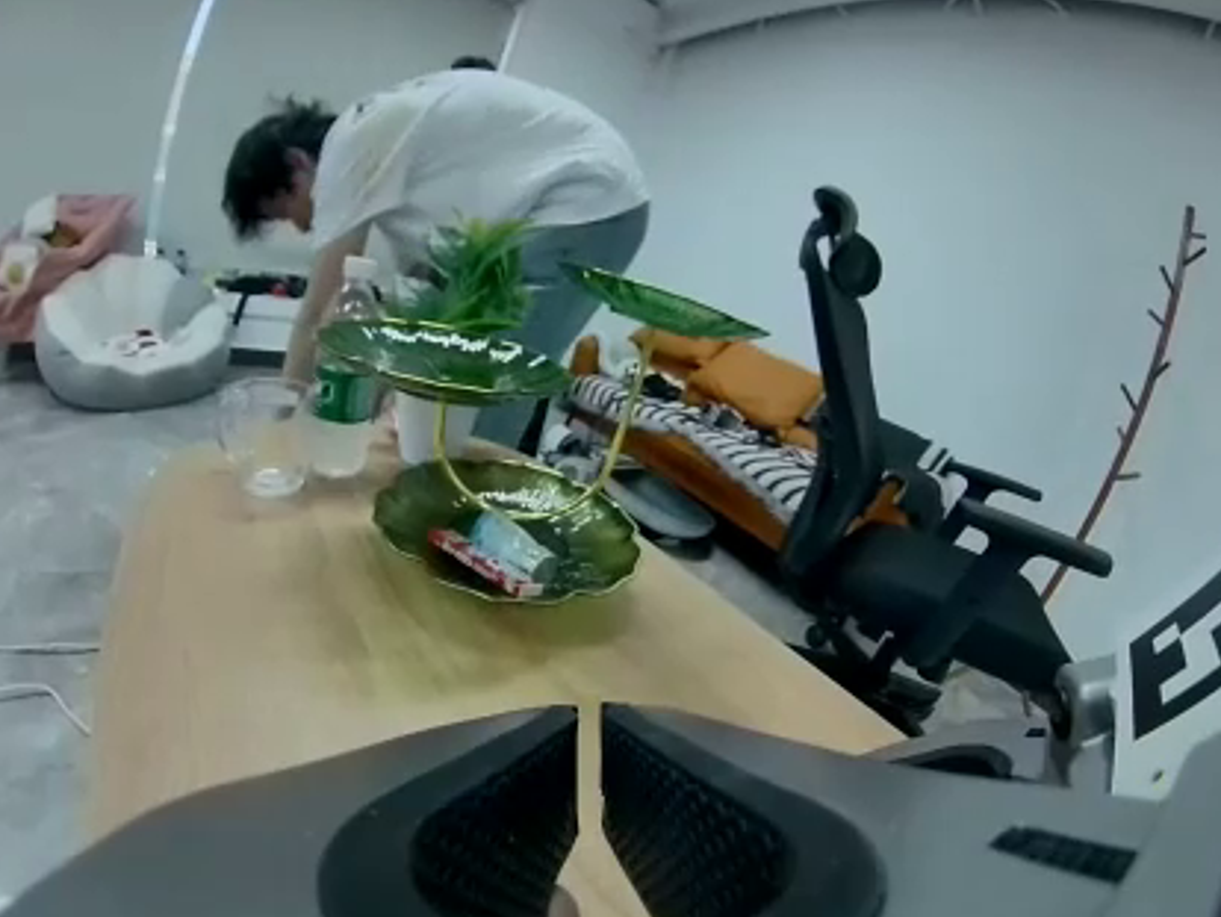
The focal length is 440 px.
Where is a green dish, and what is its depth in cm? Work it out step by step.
Location: (656, 308)
Edges: (575, 281), (746, 338)
Span in the image = sqrt((746 - 575)^2 + (338 - 281)^2) = 180 px
Physical span: about 12.8 cm
Depth = focal length * physical span / span in the image = 440 * 12.8 / 180 = 31.3 cm
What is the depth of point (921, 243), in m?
1.482
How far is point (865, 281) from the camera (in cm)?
90.7
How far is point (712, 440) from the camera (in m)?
1.611
